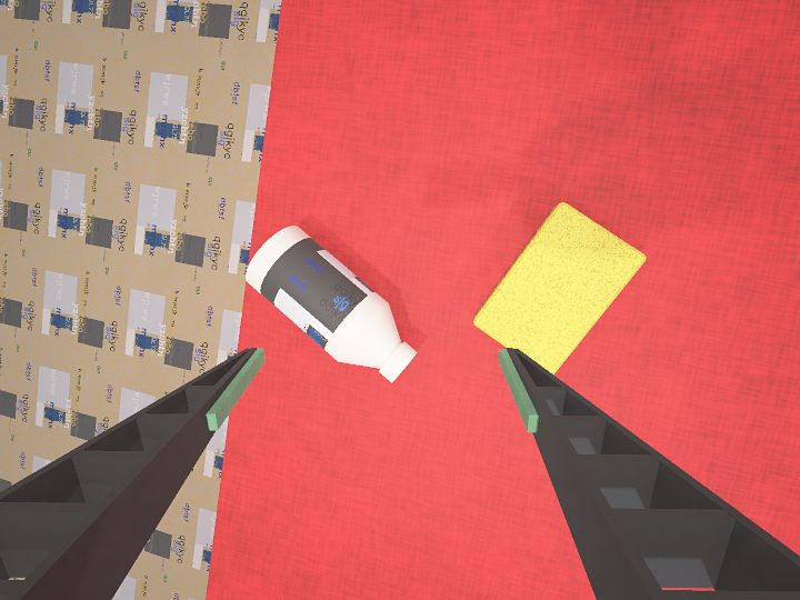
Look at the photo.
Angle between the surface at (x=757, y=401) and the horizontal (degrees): 0
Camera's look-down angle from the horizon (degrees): 77
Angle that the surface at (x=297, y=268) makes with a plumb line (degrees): 65
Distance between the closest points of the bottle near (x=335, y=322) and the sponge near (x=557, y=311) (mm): 48
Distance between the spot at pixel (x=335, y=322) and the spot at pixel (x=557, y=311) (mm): 155
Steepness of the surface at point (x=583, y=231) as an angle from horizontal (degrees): 0
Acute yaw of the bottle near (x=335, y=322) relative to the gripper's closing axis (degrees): 39
